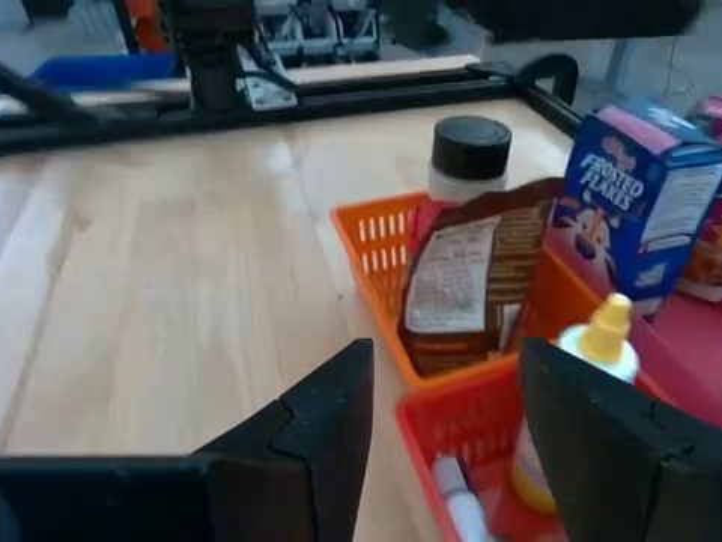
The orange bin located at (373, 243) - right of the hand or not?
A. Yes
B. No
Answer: B
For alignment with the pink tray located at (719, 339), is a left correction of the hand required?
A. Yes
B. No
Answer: B
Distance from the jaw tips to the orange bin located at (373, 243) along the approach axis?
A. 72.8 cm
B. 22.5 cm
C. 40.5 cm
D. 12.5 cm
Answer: B
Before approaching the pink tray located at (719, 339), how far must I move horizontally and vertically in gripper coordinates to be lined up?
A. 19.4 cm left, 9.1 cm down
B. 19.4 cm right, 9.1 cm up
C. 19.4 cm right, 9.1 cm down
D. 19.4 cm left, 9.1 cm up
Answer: C
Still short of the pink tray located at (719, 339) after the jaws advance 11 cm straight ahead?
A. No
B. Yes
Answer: B
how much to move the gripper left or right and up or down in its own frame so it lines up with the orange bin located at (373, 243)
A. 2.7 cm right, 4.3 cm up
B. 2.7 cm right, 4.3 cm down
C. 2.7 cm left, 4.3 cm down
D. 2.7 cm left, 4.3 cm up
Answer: C
